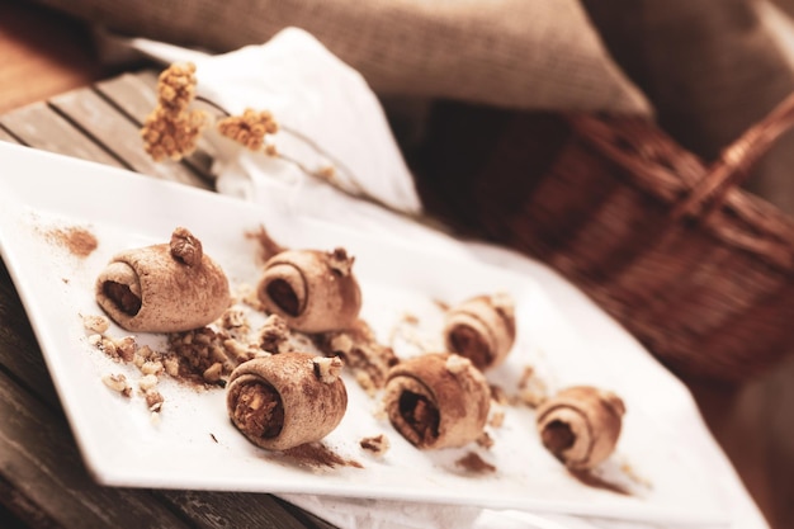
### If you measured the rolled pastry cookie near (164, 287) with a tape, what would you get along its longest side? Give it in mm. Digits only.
53

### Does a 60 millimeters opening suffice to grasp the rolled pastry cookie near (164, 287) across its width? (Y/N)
Y

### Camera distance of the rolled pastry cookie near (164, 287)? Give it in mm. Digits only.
496

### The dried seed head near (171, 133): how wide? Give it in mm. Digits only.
30

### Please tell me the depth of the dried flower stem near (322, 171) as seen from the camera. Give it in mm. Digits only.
654

